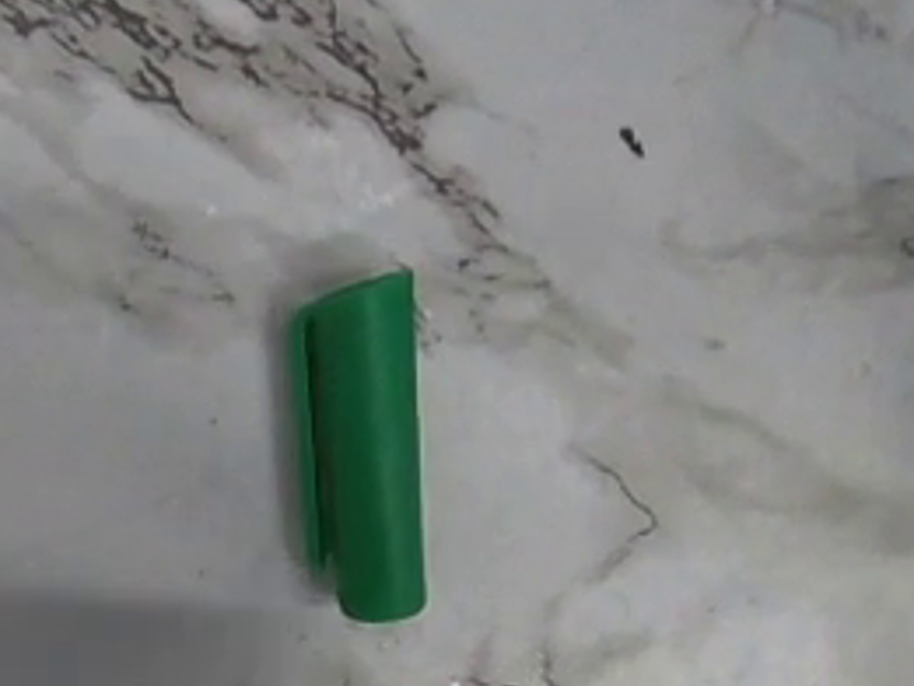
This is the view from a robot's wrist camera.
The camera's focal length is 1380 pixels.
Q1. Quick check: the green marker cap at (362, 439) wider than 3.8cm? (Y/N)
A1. N

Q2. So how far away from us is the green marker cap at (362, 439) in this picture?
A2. 0.16m

